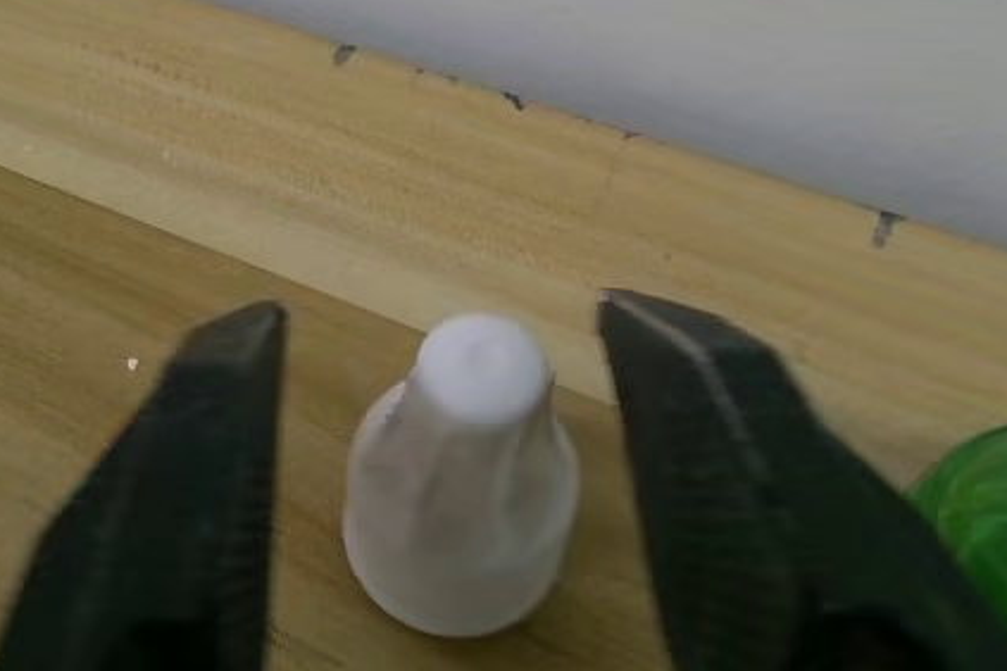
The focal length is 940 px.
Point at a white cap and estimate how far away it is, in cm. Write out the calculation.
Pixel: (448, 555)
Edges: (348, 466), (576, 483)
Size in pixels = sqrt((576 - 348)^2 + (483 - 466)^2) = 229 px
True size ≈ 2.6 cm
Depth = focal length * true size / size in pixels = 940 * 2.6 / 229 = 10.7 cm
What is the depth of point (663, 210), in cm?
16.5
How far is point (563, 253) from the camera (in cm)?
15.8
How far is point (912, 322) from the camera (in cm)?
15.0
